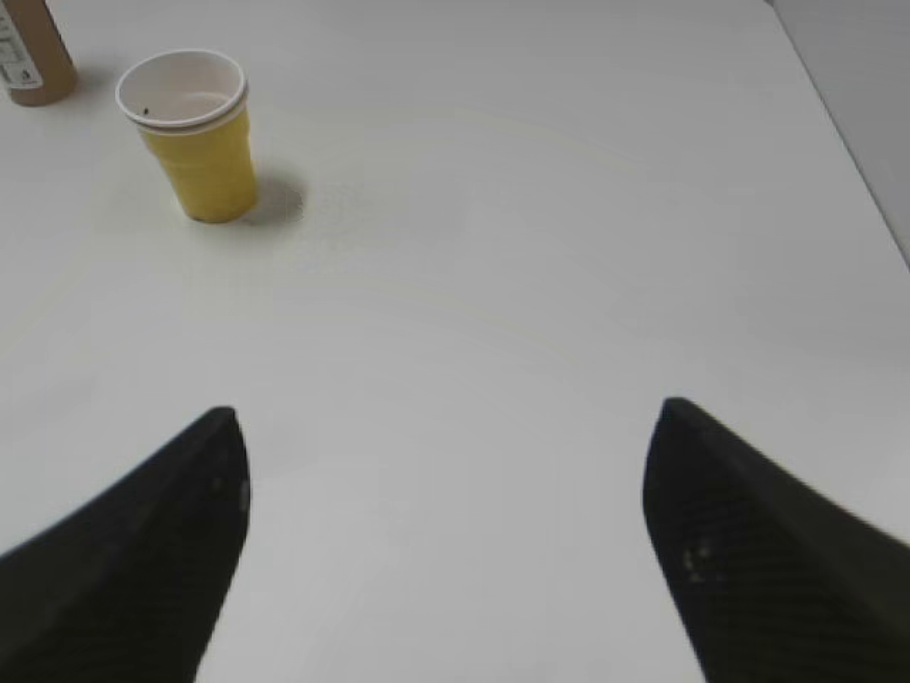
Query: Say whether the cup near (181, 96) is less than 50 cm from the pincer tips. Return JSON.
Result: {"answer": true}
